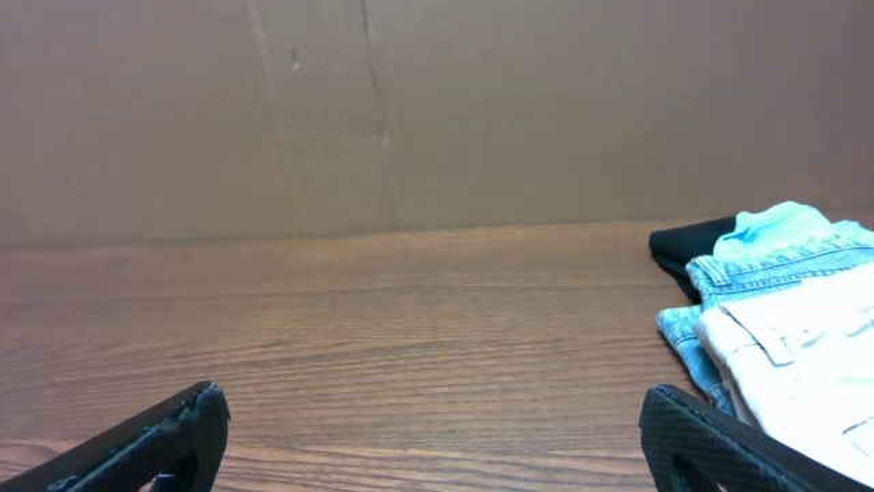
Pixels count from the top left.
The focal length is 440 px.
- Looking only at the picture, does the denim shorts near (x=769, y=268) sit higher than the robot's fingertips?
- yes
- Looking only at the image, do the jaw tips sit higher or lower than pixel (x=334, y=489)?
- higher
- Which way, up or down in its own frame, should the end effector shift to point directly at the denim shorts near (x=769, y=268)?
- down
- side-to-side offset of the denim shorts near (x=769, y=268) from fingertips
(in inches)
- right by 10.9 in
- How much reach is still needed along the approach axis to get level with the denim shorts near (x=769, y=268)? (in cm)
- 25.4 cm
